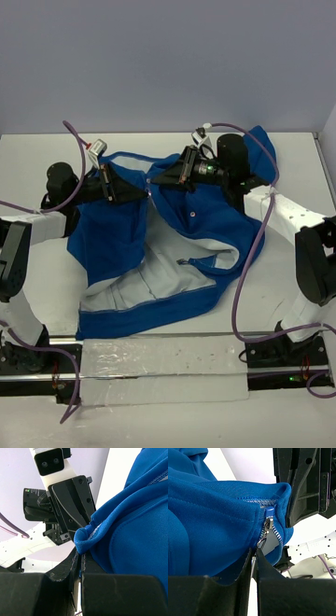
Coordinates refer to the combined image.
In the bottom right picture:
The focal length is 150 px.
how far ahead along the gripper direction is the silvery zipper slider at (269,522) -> 0.009 meters more.
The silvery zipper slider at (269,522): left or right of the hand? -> Going by the photo, right.
